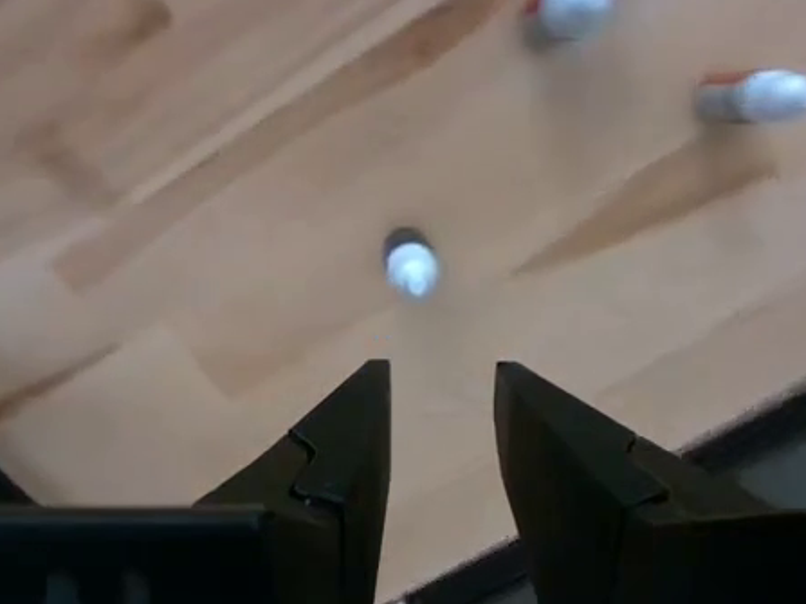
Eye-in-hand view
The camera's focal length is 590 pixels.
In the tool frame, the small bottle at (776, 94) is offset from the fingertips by 11.3 cm right, 5.1 cm up and 10.4 cm forward.
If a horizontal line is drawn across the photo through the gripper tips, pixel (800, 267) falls above it.
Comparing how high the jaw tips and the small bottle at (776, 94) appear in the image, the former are lower.
